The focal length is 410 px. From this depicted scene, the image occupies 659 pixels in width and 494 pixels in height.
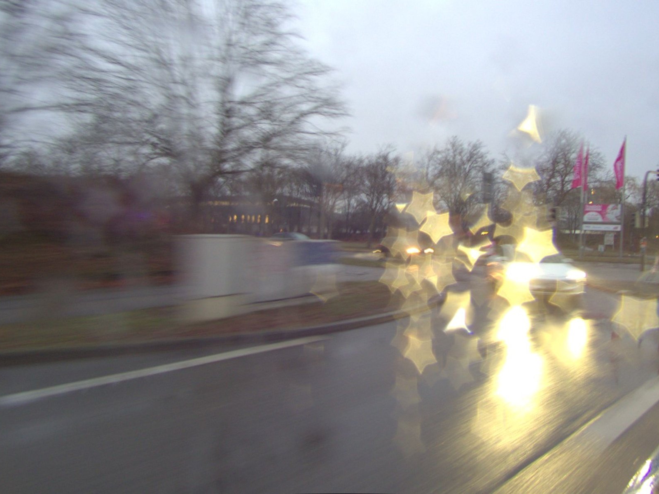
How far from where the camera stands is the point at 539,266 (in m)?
10.9

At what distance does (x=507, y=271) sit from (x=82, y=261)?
449 inches

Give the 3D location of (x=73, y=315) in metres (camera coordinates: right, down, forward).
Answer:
(-4.12, 1.07, 6.78)

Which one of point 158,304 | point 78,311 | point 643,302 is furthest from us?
point 643,302

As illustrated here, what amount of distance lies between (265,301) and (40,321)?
3404 mm

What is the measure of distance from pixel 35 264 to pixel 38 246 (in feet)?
3.29

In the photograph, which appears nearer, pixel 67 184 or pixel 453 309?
pixel 453 309

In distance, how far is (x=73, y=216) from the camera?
12554 millimetres

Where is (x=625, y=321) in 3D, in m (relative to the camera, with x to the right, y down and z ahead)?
(5.74, 1.40, 7.72)

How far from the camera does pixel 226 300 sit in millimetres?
6948

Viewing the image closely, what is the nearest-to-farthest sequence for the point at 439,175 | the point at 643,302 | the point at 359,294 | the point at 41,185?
the point at 359,294 → the point at 643,302 → the point at 41,185 → the point at 439,175

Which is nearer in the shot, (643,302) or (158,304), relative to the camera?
(158,304)

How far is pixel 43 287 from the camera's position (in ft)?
30.3

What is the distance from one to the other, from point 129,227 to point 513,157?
34.8 m

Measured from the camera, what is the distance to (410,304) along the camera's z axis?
8945mm

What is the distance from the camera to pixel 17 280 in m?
9.27

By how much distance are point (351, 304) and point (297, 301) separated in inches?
42.2

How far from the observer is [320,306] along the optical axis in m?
8.02

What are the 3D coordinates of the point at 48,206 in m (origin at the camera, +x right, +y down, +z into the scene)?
(-8.62, -1.21, 12.92)

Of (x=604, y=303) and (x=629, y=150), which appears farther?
(x=629, y=150)

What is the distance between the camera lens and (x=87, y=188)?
13.9 meters

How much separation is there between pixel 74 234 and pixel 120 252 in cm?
131

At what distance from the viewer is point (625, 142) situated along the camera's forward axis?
3266 centimetres
